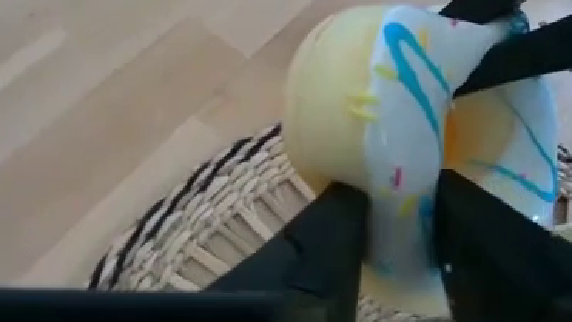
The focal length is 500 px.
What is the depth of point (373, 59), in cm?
9.4
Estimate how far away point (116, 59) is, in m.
0.275
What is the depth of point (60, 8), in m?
0.283
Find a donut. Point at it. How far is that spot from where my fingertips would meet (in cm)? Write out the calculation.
Where the fingertips would meet: at (384, 195), depth ≈ 11.0 cm
Donut: at (380, 130), depth ≈ 9.1 cm
Ahead = object depth - fingertip depth = 9.1 - 11.0 = -1.9 cm
Right of the fingertips ≈ -0.2 cm
Down from the fingertips ≈ -1.5 cm
Total distance = sqrt(ahead^2 + right^2 + down^2) = sqrt((-1.9)^2 + (-0.2)^2 + (-1.5)^2) = 2.4 cm
